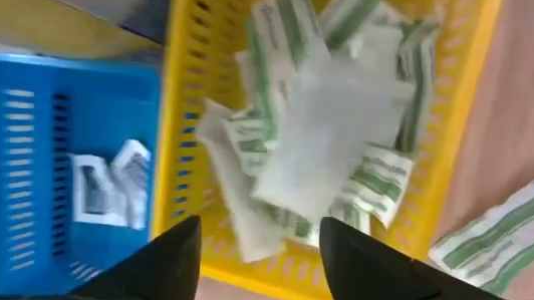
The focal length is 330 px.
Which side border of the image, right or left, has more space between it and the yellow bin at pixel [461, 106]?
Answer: Left
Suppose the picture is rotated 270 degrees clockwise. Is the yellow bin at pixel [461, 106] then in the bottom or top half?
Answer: Top
